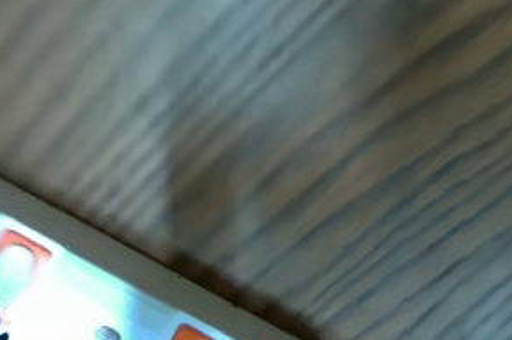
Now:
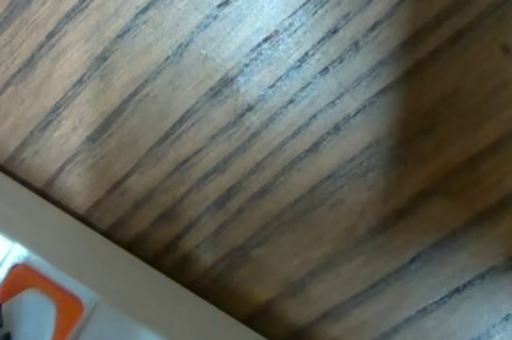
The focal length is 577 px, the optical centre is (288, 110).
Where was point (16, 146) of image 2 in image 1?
[4, 154]
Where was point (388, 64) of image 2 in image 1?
[250, 81]
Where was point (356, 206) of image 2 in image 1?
[238, 179]
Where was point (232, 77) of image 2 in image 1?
[148, 95]
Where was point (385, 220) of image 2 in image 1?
[258, 187]
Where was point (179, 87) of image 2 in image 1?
[113, 105]
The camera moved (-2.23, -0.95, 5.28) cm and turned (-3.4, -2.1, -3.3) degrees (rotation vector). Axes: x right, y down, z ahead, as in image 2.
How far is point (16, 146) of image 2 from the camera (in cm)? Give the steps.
Match in image 1: (4, 154)
Lens distortion: small
Without the rotation = (4, 154) rotated by (3.4, 2.1, 3.3) degrees = (29, 104)
Shift in y = 104 - 146 = -42 px
Pixels from centre = 104 - 110 = -6 px
Depth = (focal length · move down - pixels from centre · move ahead) / shift = (577 · (-0.95) - (-6) · 5.28) / (-42) = (-548.15 - (-31.68)) / (-42) = -516.47 / (-42) = 12.3 cm
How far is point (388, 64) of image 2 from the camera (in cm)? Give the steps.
Match in image 1: (250, 81)
Lens distortion: small
Without the rotation = (250, 81) rotated by (3.4, 2.1, 3.3) degrees = (274, 45)
Shift in x = 274 - 388 = -114 px
Pixels from centre = 274 - 288 = -14 px
Depth = (focal length · move right - pixels from centre · move ahead) / shift = (577 · (-2.23) - (-14) · 5.28) / (-114) = (-1286.71 - (-73.92)) / (-114) = -1212.79 / (-114) = 10.6 cm
